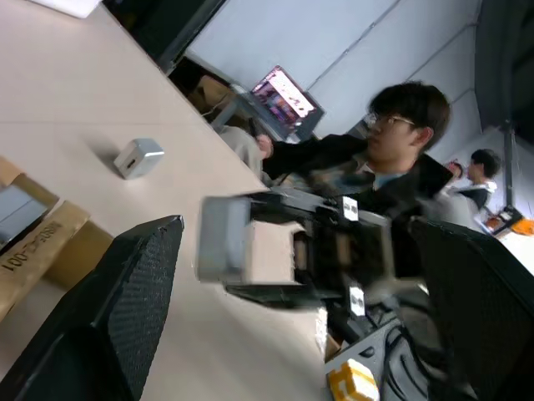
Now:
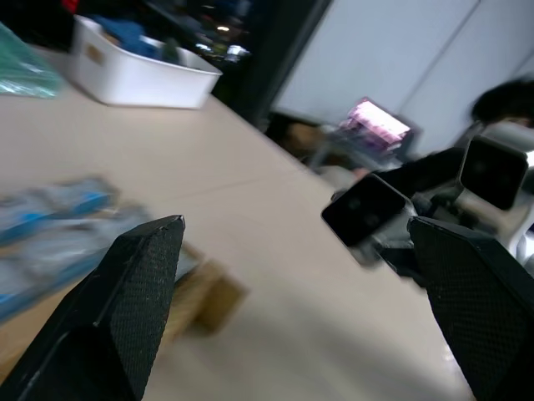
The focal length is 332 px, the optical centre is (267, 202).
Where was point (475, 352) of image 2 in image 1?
on the gripper
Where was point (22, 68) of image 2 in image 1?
out of view
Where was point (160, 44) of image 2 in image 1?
out of view
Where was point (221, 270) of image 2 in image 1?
[78, 223]
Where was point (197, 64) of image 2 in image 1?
out of view
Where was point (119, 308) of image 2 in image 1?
on the gripper
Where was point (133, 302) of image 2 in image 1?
on the gripper
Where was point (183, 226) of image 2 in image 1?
on the gripper
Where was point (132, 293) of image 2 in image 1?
on the gripper
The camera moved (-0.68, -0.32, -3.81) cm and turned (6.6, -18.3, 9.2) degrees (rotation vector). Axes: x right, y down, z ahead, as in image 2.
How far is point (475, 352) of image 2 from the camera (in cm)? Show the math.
In image 1: it moves with the camera, so can't triangulate
Depth ≈ 7.0 cm
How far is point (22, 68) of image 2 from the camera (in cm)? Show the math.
In image 1: out of view, so can't triangulate
Depth ≈ 41.1 cm
